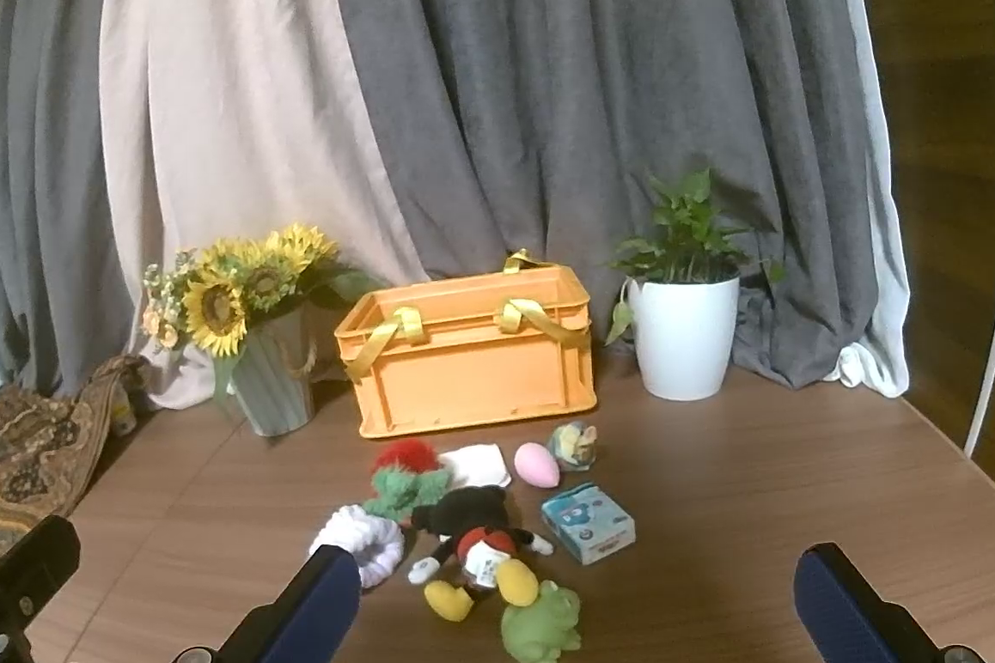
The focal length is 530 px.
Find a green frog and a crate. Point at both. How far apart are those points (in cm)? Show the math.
Green frog: at (543, 626), depth ≈ 32.5 cm
Crate: at (474, 355), depth ≈ 58.9 cm
Difference across the image ≈ 21.6 cm
Depth difference = 58.9 - 32.5 = 26.4 cm
Distance = sqrt(difference across the image^2 + depth difference^2) = sqrt(21.6^2 + 26.4^2) = 34.1 cm
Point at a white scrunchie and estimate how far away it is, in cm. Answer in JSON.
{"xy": [363, 544], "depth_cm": 38.6}
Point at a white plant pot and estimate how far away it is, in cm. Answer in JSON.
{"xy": [685, 338], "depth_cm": 61.0}
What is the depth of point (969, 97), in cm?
38.1
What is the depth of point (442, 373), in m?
0.59
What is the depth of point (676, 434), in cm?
58.6
